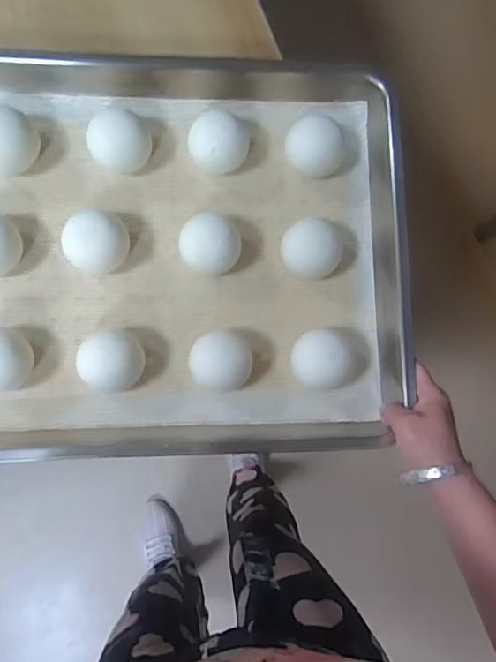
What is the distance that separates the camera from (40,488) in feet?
4.105

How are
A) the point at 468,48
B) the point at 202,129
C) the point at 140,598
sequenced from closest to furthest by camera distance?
1. the point at 202,129
2. the point at 140,598
3. the point at 468,48

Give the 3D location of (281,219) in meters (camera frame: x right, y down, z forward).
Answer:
(0.037, -0.122, 0.559)

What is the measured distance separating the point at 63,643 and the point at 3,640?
13.2 centimetres

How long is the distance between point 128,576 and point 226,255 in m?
1.028

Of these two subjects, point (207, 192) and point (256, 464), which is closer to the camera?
point (207, 192)

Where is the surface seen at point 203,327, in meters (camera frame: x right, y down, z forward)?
(-0.046, -0.004, 0.533)

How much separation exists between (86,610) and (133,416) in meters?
0.958

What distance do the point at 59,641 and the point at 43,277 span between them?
1.049 m

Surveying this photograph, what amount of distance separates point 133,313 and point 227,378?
0.385ft

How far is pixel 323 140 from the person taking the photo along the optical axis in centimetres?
53.4

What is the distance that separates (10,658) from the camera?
3.786ft

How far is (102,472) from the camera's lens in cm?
129.0

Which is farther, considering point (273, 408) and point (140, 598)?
point (140, 598)

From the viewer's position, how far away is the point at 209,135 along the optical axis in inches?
20.02

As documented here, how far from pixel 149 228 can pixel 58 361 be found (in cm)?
16.5

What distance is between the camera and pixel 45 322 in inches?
20.67

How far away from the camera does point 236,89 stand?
0.576 m

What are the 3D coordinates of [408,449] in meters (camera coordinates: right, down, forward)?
(0.144, 0.107, 0.461)

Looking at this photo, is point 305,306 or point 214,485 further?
point 214,485

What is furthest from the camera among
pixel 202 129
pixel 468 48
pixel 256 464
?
pixel 468 48

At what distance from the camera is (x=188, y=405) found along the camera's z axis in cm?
52.0

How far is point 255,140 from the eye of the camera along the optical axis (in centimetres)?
55.7
